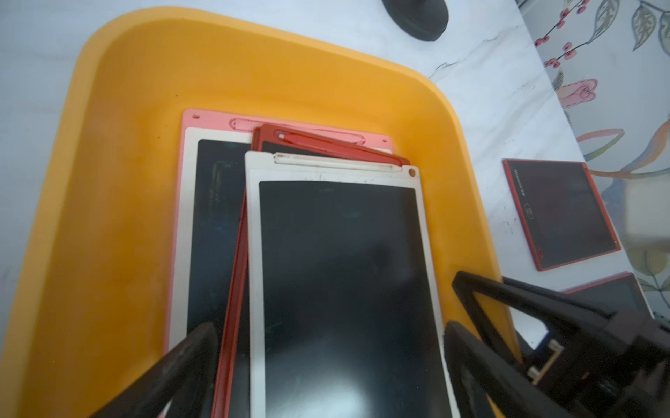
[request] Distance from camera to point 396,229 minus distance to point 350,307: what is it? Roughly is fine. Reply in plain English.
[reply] It's 1 inch farther away.
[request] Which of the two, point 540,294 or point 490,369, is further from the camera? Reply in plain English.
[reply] Point 540,294 sits farther back.
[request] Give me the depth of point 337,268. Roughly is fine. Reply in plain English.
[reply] That's 7 inches.
